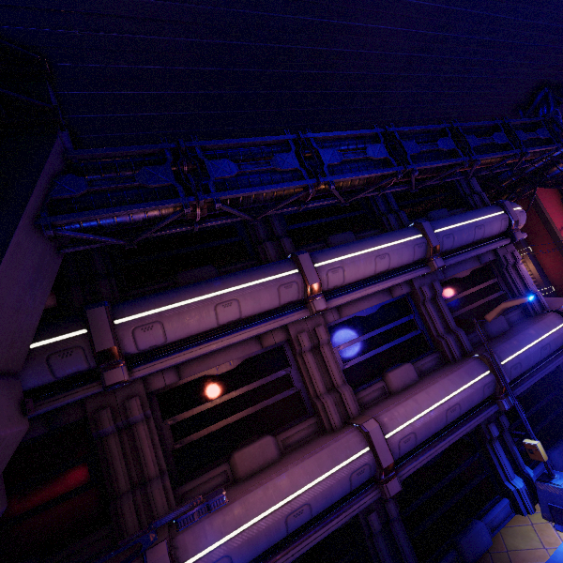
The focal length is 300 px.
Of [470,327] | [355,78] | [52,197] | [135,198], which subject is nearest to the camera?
[52,197]

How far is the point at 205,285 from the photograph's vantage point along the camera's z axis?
723cm

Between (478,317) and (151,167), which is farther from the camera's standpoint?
(478,317)

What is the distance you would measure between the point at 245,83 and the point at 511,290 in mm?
12747

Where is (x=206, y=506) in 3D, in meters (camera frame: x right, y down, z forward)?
(-1.04, 3.13, 4.18)

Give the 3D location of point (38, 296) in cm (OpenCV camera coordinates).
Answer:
(-383, 23, 466)

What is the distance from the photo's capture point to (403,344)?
10137 mm

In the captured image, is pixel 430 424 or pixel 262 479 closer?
pixel 262 479

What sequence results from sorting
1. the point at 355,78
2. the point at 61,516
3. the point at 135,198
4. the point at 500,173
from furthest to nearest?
the point at 500,173 > the point at 355,78 > the point at 61,516 > the point at 135,198

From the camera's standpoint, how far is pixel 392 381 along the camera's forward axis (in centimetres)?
914

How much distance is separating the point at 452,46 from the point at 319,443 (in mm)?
10560

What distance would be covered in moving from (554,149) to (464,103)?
383cm

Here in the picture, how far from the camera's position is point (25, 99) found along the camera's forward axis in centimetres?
394

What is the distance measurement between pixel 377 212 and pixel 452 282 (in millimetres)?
4109

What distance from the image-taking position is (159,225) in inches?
204

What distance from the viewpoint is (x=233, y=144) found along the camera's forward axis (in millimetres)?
5703

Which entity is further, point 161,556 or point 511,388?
point 511,388

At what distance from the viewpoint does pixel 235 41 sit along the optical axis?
5.47 metres

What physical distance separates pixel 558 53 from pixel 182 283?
13.9m

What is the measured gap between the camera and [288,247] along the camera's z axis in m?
9.04

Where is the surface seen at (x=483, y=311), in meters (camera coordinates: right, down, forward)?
(7.90, 1.16, 11.93)

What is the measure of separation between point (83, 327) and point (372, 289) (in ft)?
24.8

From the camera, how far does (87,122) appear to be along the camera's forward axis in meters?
5.87
